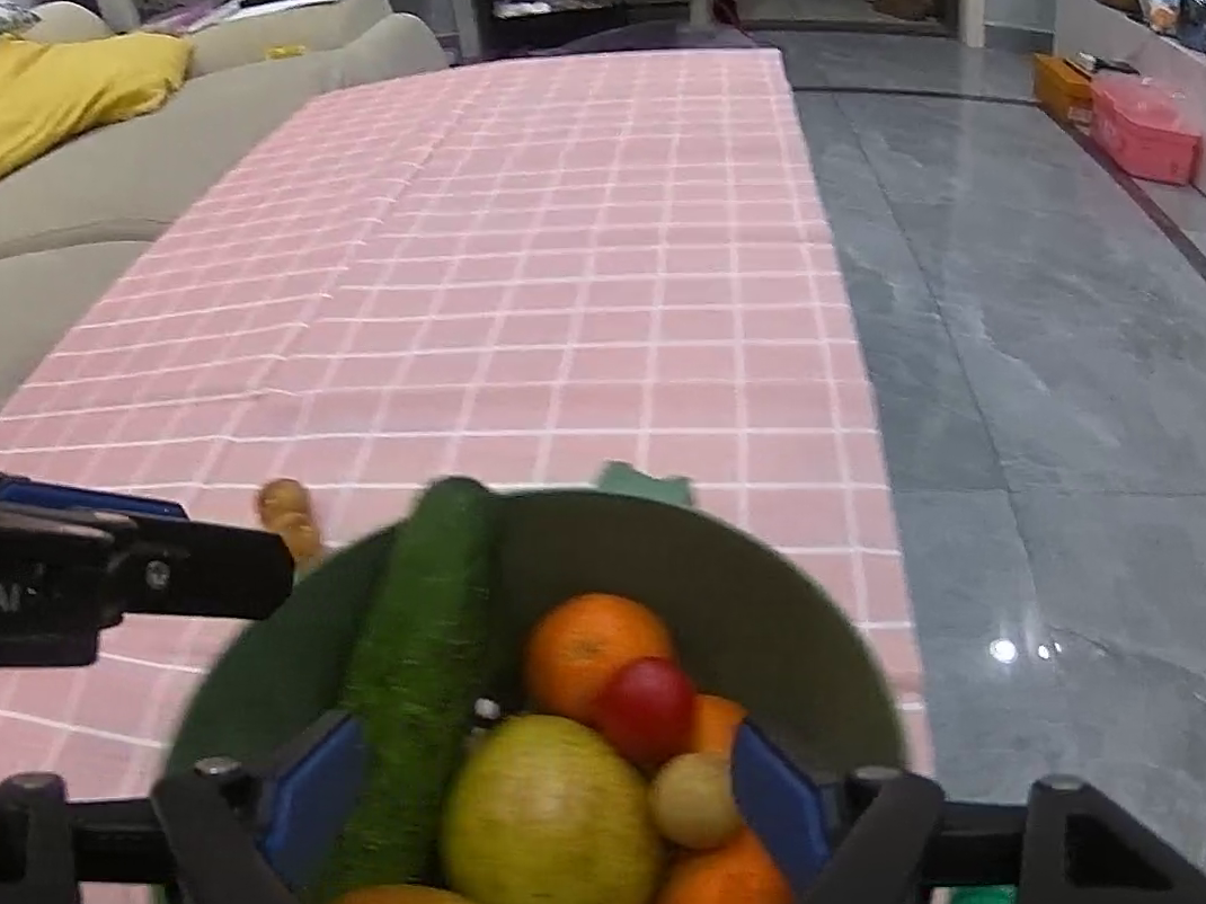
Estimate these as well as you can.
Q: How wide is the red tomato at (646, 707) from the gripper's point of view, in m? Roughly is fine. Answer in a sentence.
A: Side to side, the width of the red tomato at (646, 707) is about 0.03 m.
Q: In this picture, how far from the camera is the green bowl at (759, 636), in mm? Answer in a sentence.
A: Relative to the camera, the green bowl at (759, 636) sits at a depth of 244 mm.
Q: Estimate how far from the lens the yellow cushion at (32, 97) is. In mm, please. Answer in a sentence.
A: Looking through the camera, the yellow cushion at (32, 97) is about 1100 mm away.
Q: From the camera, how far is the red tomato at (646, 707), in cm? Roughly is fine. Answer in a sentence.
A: The red tomato at (646, 707) sits 23 cm from the camera.
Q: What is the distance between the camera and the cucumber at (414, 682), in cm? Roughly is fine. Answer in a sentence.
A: The cucumber at (414, 682) sits 23 cm from the camera.
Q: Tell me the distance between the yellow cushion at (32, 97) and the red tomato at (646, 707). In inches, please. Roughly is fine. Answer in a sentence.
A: The straight-line distance between the yellow cushion at (32, 97) and the red tomato at (646, 707) is 58 in.
